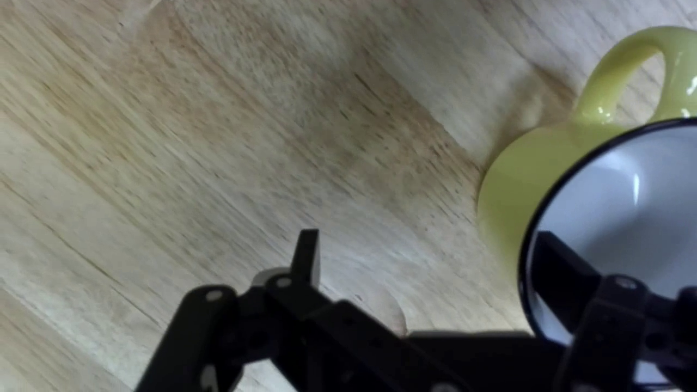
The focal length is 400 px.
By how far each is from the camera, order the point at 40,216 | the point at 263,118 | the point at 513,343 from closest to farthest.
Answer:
1. the point at 513,343
2. the point at 263,118
3. the point at 40,216

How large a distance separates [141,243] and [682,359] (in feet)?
0.817

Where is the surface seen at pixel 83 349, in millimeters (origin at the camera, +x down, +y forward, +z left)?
(97, 256, 171)

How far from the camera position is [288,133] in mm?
214

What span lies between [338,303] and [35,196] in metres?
0.225

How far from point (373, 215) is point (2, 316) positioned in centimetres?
24.4

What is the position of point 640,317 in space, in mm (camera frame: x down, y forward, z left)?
(28, 94, -68)

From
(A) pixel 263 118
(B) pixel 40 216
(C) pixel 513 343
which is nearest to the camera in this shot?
(C) pixel 513 343

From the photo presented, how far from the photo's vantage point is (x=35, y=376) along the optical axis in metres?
0.263

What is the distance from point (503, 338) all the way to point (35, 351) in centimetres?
29.8

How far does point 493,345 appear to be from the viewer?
0.093m

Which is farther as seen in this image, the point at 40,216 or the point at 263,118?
the point at 40,216

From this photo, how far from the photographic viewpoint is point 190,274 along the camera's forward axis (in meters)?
0.238

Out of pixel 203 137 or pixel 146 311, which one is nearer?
pixel 203 137

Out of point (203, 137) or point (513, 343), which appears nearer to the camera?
point (513, 343)

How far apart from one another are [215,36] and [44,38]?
0.299 ft

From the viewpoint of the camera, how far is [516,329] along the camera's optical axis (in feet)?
0.780

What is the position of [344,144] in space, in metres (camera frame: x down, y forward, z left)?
(-0.029, 0.214, 0.003)

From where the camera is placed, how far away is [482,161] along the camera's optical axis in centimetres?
21.2

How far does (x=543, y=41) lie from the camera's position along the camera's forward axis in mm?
197

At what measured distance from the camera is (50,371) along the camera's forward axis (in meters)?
0.262

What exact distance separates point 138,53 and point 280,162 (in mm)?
92

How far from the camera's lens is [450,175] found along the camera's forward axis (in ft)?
0.704
